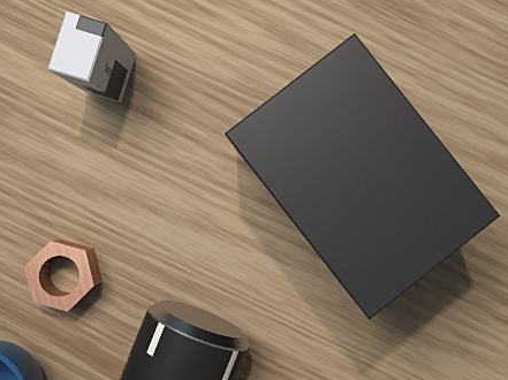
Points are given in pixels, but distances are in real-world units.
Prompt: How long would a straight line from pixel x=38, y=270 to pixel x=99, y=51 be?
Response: About 5in.

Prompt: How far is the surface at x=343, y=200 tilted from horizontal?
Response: About 0 deg.

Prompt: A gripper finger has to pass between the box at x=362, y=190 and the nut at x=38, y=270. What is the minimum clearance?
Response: About 4in.

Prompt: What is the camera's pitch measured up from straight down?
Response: About 2 deg.

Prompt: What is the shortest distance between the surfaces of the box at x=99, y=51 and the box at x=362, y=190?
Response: About 3in.

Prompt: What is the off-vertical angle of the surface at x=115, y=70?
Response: About 0 deg.

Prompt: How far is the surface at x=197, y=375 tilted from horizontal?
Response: About 19 deg.

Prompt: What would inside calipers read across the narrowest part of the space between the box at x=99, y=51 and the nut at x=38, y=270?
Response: About 3in.

